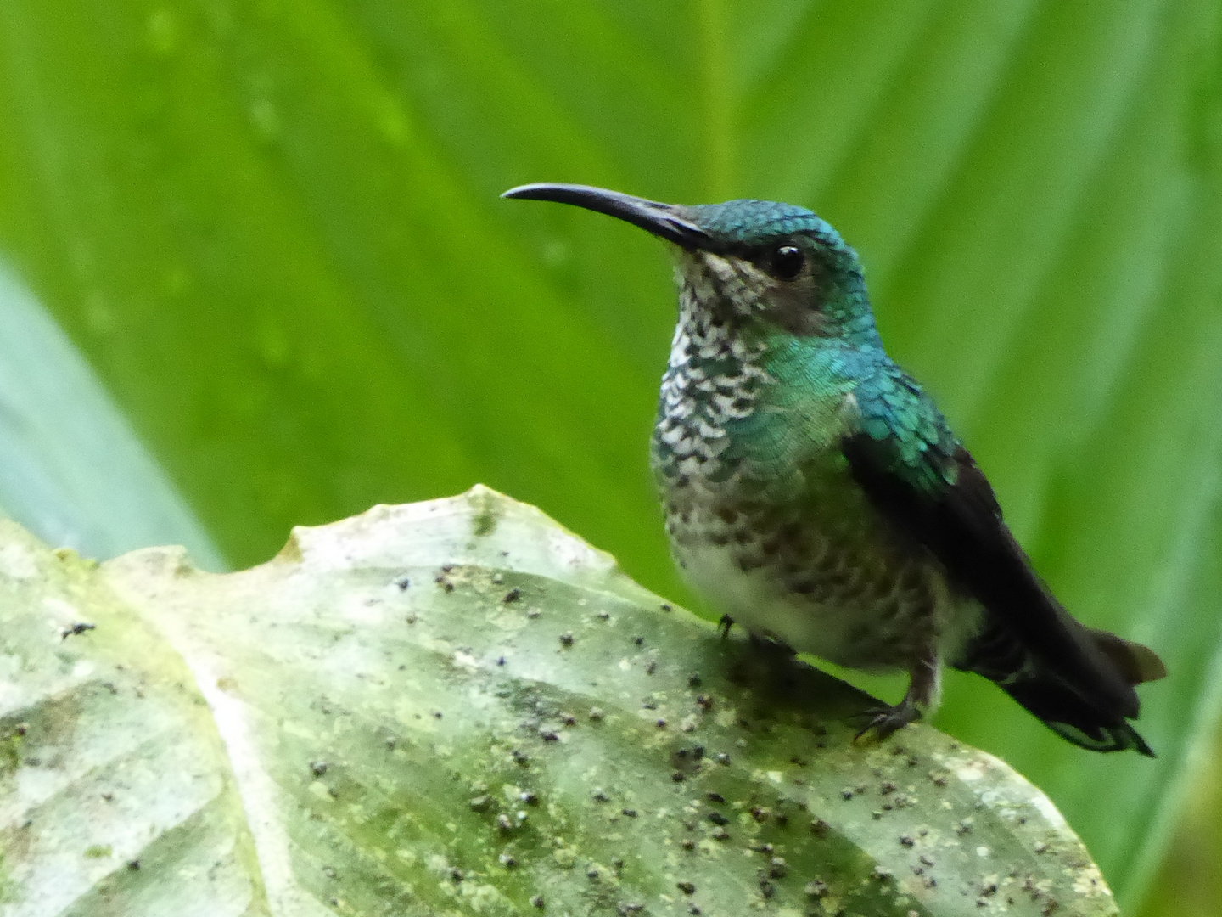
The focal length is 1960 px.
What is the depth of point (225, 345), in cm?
31.6
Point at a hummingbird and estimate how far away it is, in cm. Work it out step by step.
Pixel: (844, 482)
Opposite edges: (556, 183), (1099, 751)
Size in the image = √((1099 − 556)² + (751 − 183)²) = 786 px
Physical size ≈ 10.0 cm
Depth = focal length × physical size / size in the image = 1960 × 10.0 / 786 = 24.9 cm
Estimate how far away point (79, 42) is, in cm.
30.9
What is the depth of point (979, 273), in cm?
30.0
